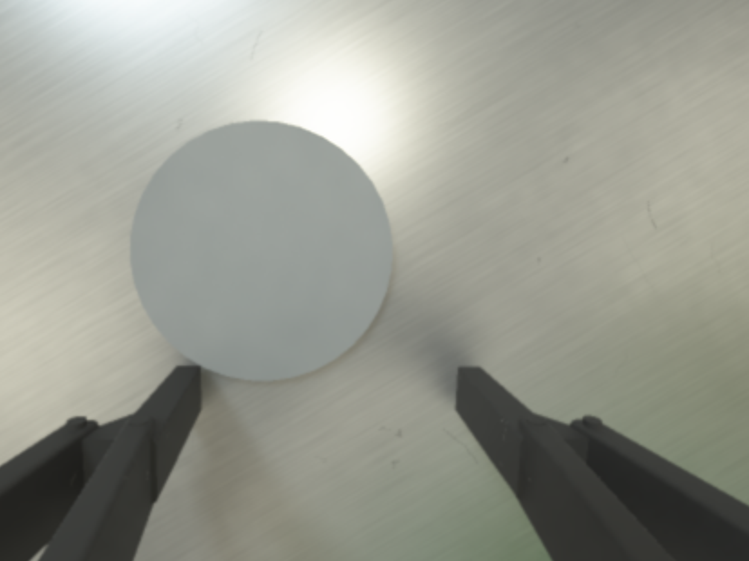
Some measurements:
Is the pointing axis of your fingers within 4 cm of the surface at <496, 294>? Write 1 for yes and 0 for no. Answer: 0
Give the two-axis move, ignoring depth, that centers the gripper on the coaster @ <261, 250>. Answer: That's 2.4 cm to the left and 4.9 cm up.
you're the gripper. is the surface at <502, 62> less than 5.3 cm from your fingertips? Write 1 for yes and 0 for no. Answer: 0
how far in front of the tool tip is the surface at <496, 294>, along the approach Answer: 0.5 cm from the fingertips.
